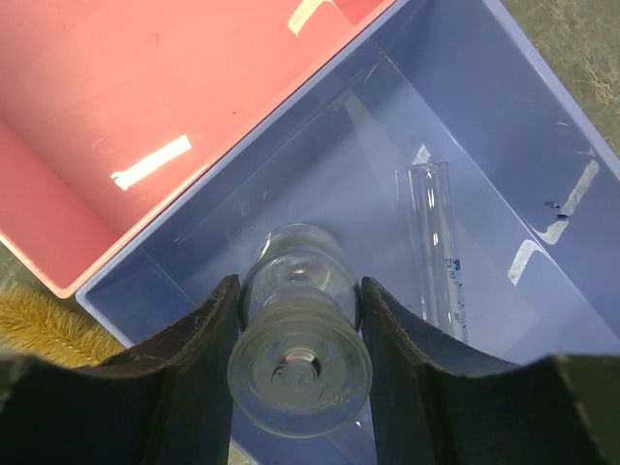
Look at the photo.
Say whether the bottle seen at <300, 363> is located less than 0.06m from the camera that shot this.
no

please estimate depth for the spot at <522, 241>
0.207m

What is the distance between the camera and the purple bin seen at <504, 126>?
0.160m

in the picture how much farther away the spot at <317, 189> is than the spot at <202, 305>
0.084m

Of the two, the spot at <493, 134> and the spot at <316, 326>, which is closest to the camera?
the spot at <316, 326>

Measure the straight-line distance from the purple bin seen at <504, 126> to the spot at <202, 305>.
0.141m

